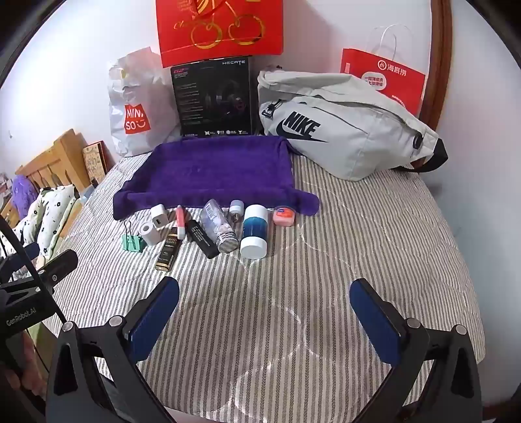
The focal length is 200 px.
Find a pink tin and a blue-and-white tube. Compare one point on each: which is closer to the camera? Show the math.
Pink tin: pixel (283, 215), depth ≈ 30.6 cm
Blue-and-white tube: pixel (254, 231), depth ≈ 27.0 cm
Compare the depths: 27.0 < 30.6
Answer: blue-and-white tube
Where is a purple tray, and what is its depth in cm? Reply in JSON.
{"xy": [208, 169], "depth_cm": 41.6}
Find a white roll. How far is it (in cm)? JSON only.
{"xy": [147, 232], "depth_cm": 27.6}
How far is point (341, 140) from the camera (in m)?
0.335
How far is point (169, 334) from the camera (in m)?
0.200
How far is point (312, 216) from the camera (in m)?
0.327
